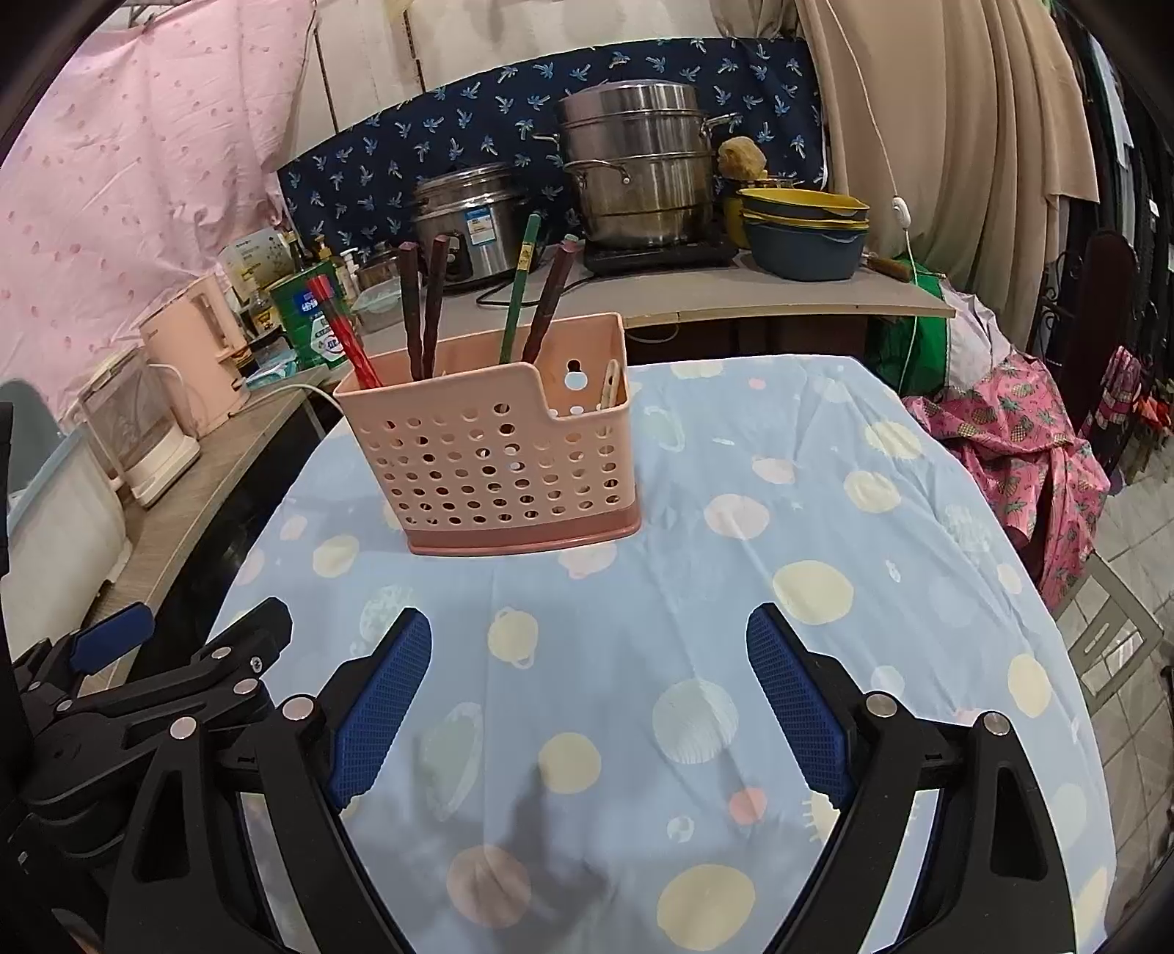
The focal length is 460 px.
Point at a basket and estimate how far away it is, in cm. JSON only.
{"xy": [486, 459], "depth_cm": 27.6}
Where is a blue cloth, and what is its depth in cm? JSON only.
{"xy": [588, 726], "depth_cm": 22.2}
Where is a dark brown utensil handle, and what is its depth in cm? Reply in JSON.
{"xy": [409, 253], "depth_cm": 17.0}
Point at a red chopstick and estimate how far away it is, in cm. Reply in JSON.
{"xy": [320, 282], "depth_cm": 25.6}
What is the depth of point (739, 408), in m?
0.420
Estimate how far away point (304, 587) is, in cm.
32.0
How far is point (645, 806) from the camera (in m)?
0.185
